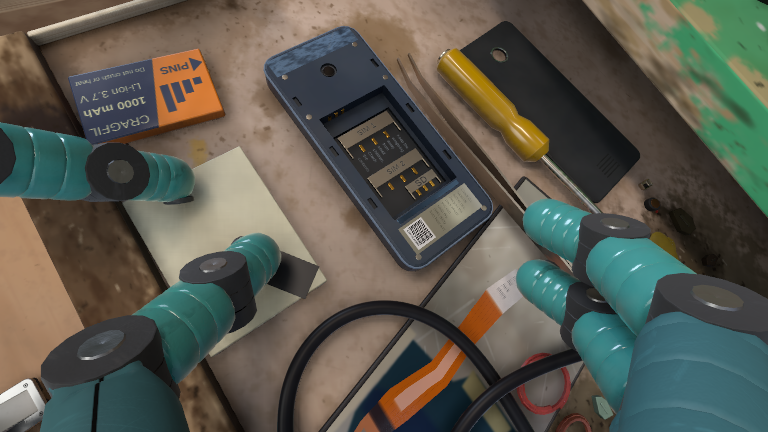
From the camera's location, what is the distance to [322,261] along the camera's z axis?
0.151 m

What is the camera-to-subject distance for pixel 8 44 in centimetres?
14.5

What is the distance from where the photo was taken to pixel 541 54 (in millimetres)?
205

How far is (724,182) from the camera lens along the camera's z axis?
205 millimetres

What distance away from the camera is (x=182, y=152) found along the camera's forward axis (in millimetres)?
154

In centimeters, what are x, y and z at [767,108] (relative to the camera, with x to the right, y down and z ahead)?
(13.4, -3.7, 12.5)

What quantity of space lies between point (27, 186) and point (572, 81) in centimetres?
24.1

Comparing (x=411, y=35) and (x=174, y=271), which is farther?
(x=411, y=35)

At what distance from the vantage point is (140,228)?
0.139 m

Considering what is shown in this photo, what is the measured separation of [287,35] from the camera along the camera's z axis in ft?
0.591

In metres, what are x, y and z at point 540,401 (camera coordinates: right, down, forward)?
(0.065, 0.076, 0.148)

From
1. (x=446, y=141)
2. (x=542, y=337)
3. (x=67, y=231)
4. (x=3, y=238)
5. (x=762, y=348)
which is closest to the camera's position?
(x=762, y=348)

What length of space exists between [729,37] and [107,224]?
23.9cm

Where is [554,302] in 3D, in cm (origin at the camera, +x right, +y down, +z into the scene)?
(5.3, 2.7, 11.2)

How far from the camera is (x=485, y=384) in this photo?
14.6cm

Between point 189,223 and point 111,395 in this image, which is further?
point 189,223

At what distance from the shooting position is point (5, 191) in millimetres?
93

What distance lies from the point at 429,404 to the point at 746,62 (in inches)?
6.75

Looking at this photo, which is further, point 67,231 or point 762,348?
point 67,231

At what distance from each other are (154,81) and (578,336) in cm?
18.6

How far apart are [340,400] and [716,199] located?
22.6 cm

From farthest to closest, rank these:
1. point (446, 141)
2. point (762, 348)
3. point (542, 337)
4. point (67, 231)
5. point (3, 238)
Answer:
1. point (3, 238)
2. point (446, 141)
3. point (542, 337)
4. point (67, 231)
5. point (762, 348)

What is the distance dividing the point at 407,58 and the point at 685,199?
0.169 meters
